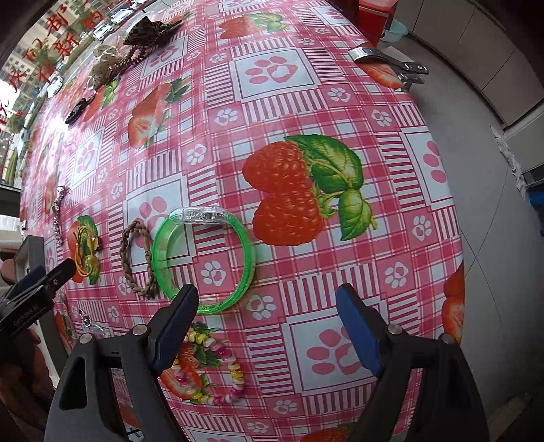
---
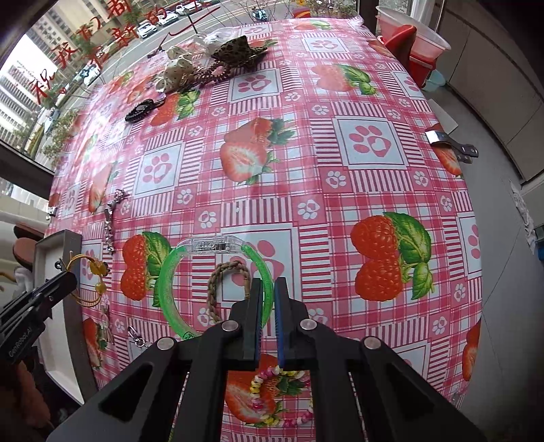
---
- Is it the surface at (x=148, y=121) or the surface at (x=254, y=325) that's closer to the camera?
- The surface at (x=254, y=325).
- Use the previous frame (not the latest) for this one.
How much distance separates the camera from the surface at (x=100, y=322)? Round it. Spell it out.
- Sixteen centimetres.
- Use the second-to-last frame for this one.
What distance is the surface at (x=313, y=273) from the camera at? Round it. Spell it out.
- Fourteen centimetres.
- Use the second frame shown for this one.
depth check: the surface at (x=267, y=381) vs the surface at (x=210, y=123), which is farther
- The surface at (x=210, y=123).
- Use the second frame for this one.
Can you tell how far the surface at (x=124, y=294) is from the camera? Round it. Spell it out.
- Twenty centimetres.
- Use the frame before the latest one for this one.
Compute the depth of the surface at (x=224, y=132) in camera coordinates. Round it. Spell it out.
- Fifteen centimetres.
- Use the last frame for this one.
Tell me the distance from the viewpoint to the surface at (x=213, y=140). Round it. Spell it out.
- Twenty-three centimetres.
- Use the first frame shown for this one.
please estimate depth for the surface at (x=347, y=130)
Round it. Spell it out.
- Fourteen centimetres.
